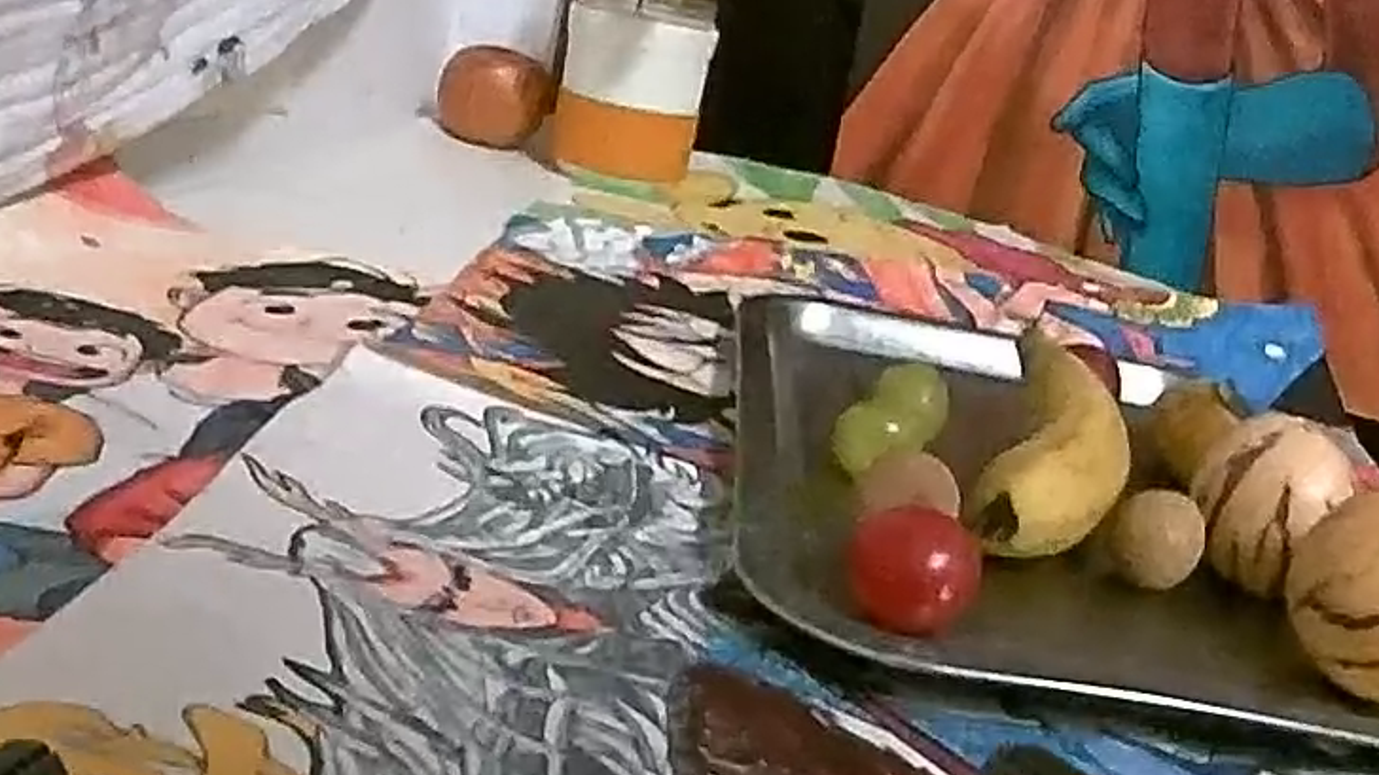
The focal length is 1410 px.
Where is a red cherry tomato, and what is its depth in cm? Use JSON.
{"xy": [912, 569], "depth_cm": 29.3}
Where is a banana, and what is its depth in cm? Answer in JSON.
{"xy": [1050, 491], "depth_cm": 33.3}
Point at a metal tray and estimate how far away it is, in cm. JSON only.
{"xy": [1207, 688], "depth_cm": 26.9}
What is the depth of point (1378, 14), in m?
0.874
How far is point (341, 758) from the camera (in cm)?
20.2
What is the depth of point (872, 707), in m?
0.265
